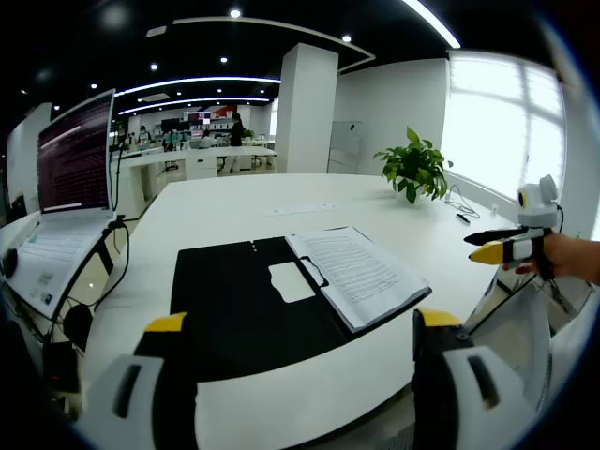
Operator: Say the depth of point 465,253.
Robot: About 44.4 cm
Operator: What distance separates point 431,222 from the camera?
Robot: About 61.5 cm
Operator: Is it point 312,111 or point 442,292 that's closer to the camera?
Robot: Point 442,292
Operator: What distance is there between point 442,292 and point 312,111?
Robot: About 287.3 cm
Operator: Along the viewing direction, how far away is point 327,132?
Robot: About 279.2 cm
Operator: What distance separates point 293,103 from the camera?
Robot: About 241.5 cm
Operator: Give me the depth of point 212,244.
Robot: About 41.6 cm
